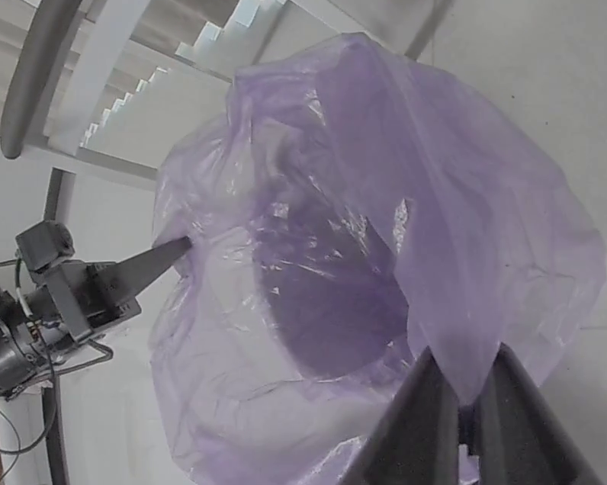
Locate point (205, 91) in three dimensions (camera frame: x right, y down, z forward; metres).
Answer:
(-0.295, -0.406, 1.109)

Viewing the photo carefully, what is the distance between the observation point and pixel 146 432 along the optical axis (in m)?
1.221

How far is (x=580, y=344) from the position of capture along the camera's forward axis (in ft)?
1.117

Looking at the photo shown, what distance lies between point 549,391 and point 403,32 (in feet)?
1.813

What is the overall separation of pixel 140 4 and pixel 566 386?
594mm

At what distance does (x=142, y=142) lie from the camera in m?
1.483

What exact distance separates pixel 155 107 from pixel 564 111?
1.412 meters

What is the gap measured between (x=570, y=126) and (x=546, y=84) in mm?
66

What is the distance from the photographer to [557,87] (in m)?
0.362

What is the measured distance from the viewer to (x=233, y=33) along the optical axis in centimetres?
105.4

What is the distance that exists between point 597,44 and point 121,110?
1.999 m

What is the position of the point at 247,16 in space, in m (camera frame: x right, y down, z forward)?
(-0.191, -0.597, 1.013)

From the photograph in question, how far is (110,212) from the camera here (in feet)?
5.589

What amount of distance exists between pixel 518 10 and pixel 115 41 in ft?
1.633

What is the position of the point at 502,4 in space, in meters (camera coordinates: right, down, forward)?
(0.253, -0.321, 0.422)

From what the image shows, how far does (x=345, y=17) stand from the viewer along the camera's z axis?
1.485 ft

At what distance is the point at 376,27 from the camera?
2.009 feet

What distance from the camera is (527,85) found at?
0.394 metres
